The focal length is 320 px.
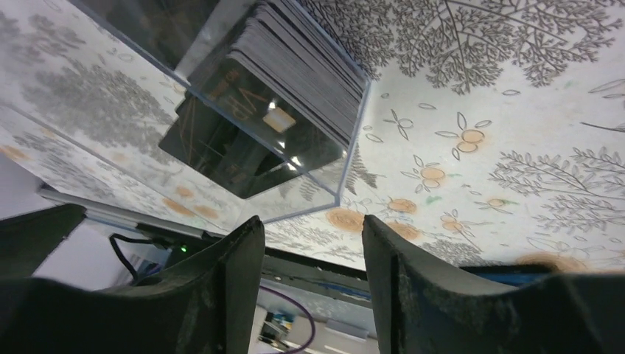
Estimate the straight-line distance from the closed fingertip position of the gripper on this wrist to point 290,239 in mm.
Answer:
202

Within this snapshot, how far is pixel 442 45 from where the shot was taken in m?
0.119

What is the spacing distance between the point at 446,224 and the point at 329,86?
0.148m

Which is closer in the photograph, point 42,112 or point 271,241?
point 42,112

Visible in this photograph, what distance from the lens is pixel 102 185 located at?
396 mm

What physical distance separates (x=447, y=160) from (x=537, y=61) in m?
0.065

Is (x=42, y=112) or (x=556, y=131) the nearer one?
(x=556, y=131)

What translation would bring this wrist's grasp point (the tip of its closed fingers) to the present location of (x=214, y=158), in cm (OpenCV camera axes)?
(-4.7, -2.9, 0.1)

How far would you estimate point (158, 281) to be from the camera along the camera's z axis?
2.89 inches

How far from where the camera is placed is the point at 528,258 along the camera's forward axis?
0.227 metres

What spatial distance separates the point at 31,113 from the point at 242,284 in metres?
0.307

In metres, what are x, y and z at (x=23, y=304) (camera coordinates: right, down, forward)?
(-0.030, 0.013, 0.032)

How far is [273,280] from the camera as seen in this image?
514mm

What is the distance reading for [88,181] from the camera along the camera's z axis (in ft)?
1.304

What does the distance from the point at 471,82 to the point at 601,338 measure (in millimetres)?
118

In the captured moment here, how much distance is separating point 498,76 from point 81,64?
233mm

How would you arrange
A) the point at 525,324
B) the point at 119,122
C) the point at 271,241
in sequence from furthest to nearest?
the point at 271,241 → the point at 119,122 → the point at 525,324

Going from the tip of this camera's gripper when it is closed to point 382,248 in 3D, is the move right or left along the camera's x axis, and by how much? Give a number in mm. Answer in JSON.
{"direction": "right", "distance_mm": 23}

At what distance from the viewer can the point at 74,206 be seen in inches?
8.27

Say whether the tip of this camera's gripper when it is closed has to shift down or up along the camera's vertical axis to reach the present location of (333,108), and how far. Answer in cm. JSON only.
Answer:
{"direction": "up", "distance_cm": 4.5}

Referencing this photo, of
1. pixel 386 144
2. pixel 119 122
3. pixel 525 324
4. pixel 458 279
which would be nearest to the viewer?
pixel 525 324

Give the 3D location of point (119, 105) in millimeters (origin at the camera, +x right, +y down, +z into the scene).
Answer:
(-140, -53, 226)

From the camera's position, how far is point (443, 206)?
20.7 centimetres

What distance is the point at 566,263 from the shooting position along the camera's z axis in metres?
0.216

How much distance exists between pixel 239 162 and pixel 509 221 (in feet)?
0.549

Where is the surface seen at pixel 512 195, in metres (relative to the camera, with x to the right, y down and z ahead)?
(0.110, 0.008, 0.177)

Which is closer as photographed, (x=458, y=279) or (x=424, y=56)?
(x=458, y=279)
